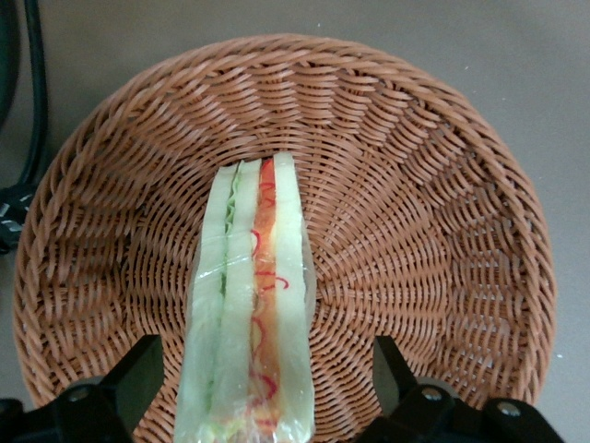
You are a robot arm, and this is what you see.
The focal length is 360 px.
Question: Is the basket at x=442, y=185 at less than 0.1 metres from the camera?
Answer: No

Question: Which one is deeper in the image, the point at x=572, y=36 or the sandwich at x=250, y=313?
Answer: The point at x=572, y=36

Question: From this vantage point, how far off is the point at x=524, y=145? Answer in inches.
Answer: ~9.6 inches

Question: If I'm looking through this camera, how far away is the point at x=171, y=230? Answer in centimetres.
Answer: ~23.0 centimetres

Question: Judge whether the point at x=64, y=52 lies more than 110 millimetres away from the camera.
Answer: Yes

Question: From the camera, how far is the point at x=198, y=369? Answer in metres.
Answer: ~0.133 metres

